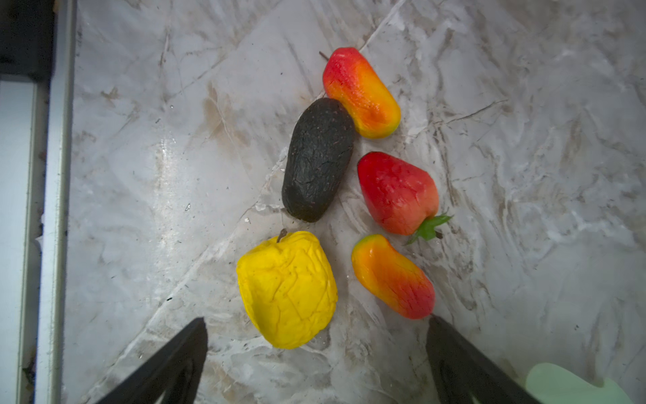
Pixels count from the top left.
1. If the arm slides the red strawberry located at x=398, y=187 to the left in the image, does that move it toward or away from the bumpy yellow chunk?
toward
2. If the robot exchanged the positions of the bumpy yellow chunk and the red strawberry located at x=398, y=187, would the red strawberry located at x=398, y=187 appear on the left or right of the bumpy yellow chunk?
left
